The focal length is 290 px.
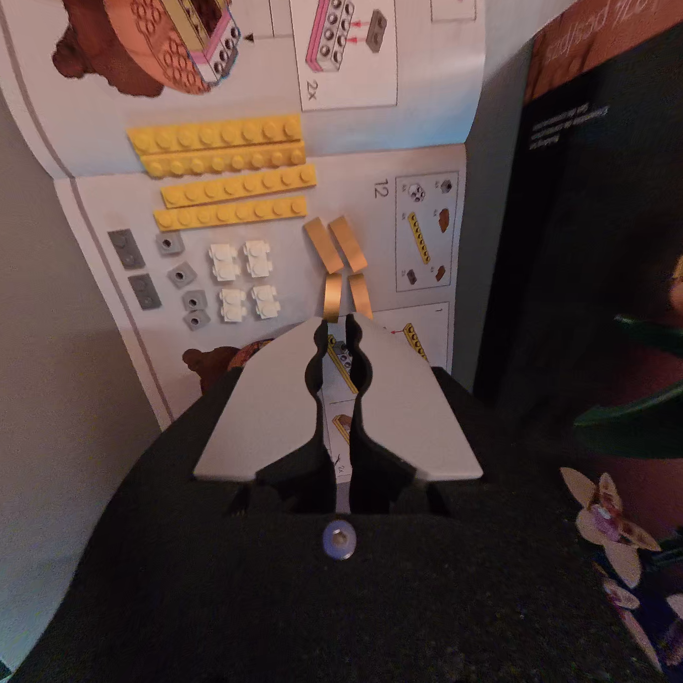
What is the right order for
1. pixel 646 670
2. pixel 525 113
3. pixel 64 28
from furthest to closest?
pixel 525 113
pixel 64 28
pixel 646 670

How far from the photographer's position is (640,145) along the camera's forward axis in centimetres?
8.6

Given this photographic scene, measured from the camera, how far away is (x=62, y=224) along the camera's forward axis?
12.3 centimetres

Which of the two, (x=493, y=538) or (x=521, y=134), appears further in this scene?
(x=521, y=134)

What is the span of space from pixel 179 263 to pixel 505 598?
0.15 metres

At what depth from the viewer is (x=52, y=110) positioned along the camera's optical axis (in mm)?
105

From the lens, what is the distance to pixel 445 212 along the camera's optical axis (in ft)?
0.46

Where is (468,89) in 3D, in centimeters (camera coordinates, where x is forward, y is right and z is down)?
(11.6, 5.1, -10.2)

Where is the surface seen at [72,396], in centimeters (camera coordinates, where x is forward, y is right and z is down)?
(15.3, -14.3, 2.9)

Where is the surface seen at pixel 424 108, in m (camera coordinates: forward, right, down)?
(0.118, 0.034, -0.096)

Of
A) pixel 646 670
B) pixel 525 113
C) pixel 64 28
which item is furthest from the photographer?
pixel 525 113

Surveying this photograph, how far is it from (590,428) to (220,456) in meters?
0.13

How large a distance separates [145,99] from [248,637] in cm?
15.9

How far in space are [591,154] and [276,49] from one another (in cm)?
11.9

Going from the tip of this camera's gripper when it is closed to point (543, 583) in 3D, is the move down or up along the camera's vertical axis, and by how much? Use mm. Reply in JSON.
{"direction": "down", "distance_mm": 48}

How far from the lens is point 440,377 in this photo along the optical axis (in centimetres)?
9.0

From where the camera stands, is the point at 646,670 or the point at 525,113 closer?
the point at 646,670

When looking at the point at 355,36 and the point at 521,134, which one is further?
the point at 521,134

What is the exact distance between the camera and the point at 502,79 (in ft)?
0.41

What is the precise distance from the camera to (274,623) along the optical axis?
41mm

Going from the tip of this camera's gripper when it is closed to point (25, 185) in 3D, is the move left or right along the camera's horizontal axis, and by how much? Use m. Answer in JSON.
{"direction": "left", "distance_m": 0.127}

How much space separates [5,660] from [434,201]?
454 millimetres

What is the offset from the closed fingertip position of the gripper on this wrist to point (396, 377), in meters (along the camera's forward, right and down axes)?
(-0.053, 0.019, 0.022)

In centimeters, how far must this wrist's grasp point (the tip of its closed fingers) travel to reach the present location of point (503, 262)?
9.2

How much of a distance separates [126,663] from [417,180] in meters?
0.17

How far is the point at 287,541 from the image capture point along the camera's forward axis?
49 millimetres

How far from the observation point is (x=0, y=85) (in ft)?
0.33
